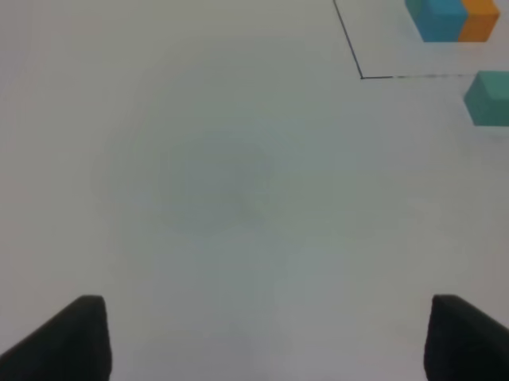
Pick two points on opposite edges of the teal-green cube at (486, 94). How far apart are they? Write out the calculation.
Actual size ≈ 5.2 cm
Edge pixels: (486, 71), (486, 125)
Size in the image = 125 − 71 = 54 px
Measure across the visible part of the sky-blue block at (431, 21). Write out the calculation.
Actual size ≈ 5.6 cm
Edge pixels: (414, 21), (465, 21)
Size in the image = 465 − 414 = 51 px
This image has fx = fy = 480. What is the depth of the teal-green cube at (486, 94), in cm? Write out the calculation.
Distance from the camera = focal length × actual size / size in the image = 480 × 5.2 / 54 = 46.2 cm
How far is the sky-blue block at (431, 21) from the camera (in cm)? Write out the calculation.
Distance from the camera = focal length × actual size / size in the image = 480 × 5.6 / 51 = 52.7 cm
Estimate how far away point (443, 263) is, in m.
0.384
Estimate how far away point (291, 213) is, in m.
0.408
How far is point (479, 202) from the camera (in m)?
0.421
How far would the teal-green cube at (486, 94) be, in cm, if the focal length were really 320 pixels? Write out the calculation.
Distance from the camera = focal length × actual size / size in the image = 320 × 5.2 / 54 = 30.8 cm
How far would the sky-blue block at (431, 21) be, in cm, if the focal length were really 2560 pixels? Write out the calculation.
Distance from the camera = focal length × actual size / size in the image = 2560 × 5.6 / 51 = 281.1 cm
